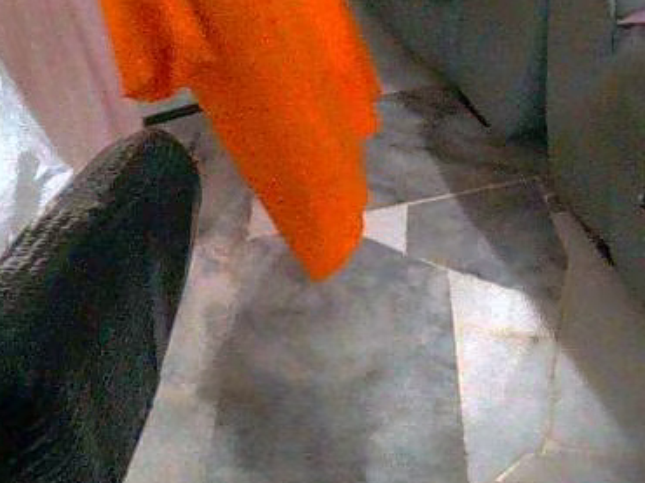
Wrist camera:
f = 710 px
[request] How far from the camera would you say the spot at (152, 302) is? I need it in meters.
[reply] 0.088
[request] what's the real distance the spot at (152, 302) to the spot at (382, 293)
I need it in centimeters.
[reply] 88.0
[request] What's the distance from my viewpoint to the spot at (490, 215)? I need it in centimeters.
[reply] 102.5
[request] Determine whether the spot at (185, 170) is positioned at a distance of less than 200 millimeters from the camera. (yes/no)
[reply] yes
